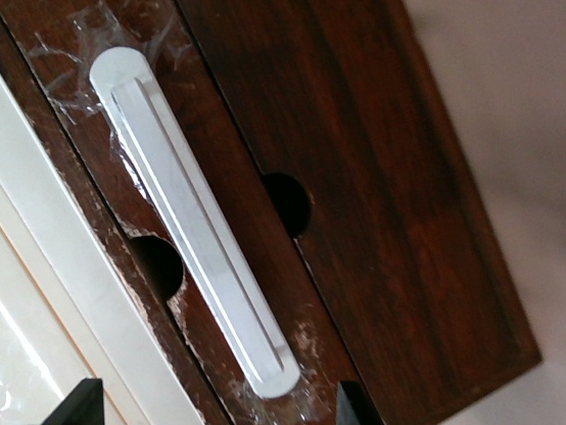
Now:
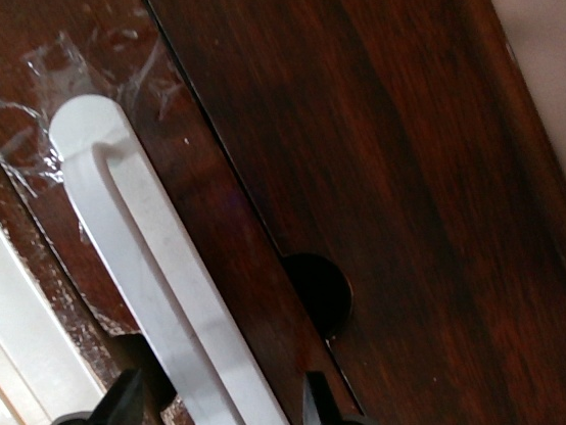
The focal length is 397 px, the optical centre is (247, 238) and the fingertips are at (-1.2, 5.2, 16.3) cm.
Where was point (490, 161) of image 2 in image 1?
[406, 110]
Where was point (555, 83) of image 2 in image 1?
[445, 60]
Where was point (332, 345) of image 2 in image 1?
[299, 243]
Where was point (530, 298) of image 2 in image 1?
[433, 207]
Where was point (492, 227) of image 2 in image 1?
[408, 156]
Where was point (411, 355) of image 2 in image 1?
[354, 249]
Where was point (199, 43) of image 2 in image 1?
[205, 15]
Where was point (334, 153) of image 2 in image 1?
[300, 100]
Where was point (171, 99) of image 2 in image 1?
[182, 55]
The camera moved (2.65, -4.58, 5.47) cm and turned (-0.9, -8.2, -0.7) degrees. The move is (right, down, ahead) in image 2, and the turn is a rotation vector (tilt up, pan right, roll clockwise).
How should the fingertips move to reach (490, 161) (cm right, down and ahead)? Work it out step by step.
In image 1: (406, 110)
Lens distortion: small
With the camera's turn undone = (406, 110) rotated by (0.9, 8.2, 0.7) degrees = (479, 96)
Disparity in y = 96 − 161 = -65 px
Pixels from centre = 96 − 238 = -142 px
Depth = (focal length × move down − pixels from centre × move ahead) / disparity = (397 × (-4.58) − (-142) × 5.47) / (-65) = (-1818.26 − (-776.74)) / (-65) = -1041.52 / (-65) = 16.0 cm
Right of the camera = (x − centre x) × depth / focal length = (490 − 247) × 16.0 / 397 = 9.8 cm
Down from the camera = (y − centre y) × depth / focal length = (161 − 238) × 16.0 / 397 = -3.1 cm
From the fingertips = (right, down, depth) − fingertips = (9.8, -3.1, 16.0) − (-1.2, 5.2, 16.3) = (11.0, -8.3, -0.3) cm
Would the fingertips close on that exact spot? no
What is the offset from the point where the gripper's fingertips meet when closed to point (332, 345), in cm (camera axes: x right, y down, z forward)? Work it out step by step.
In image 1: (299, 243)
Lens distortion: small
With the camera's turn undone = (299, 243) rotated by (0.9, 8.2, 0.7) degrees = (358, 238)
Disparity in y = 238 − 345 = -107 px
Pixels from centre = 238 − 238 = 0 px
Depth = (focal length × move down − pixels from centre × move ahead) / disparity = (397 × (-4.58) − 0 × 5.47) / (-107) = (-1818.26 − 0) / (-107) = -1818.26 / (-107) = 17.0 cm
Right of the camera = (x − centre x) × depth / focal length = (332 − 247) × 17.0 / 397 = 3.6 cm
Down from the camera = (y − centre y) × depth / focal length = (345 − 238) × 17.0 / 397 = 4.6 cm
From the fingertips = (right, down, depth) − fingertips = (3.6, 4.6, 17.0) − (-1.2, 5.2, 16.3) = (4.8, -0.6, 0.7) cm
Would the fingertips close on that exact spot? maybe
